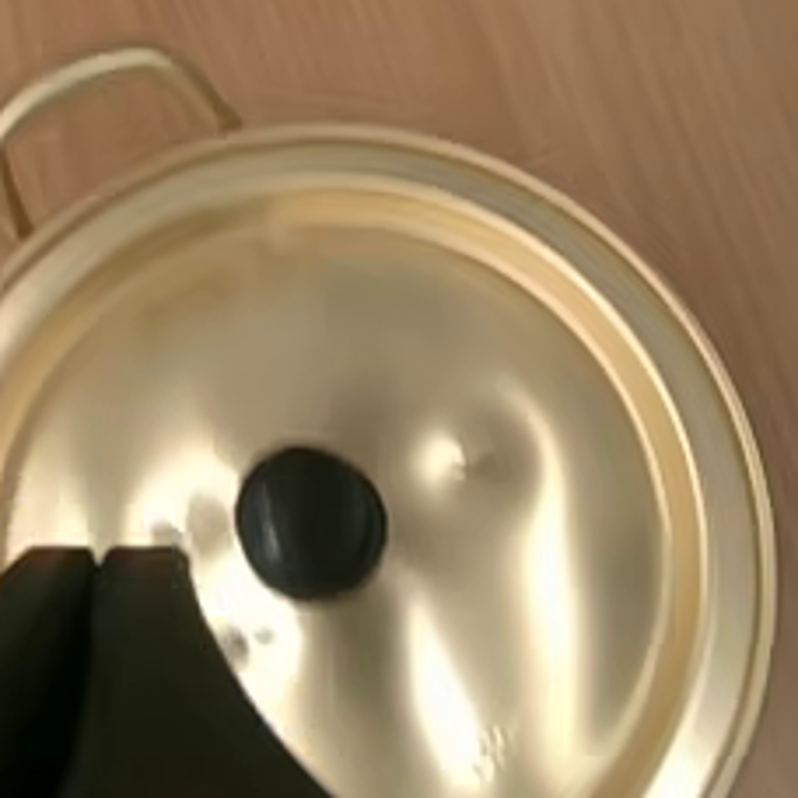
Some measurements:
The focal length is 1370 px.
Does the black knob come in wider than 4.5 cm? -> No.
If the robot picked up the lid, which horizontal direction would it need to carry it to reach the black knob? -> Left.
